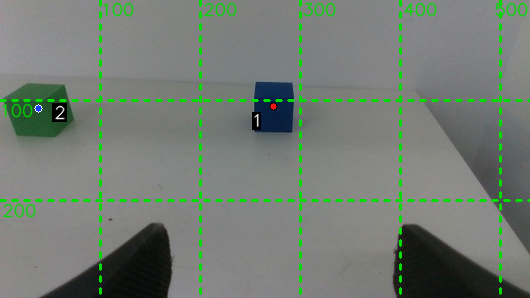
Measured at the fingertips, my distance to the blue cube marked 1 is 365 millimetres.
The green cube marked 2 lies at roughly 456 millimetres from the camera.
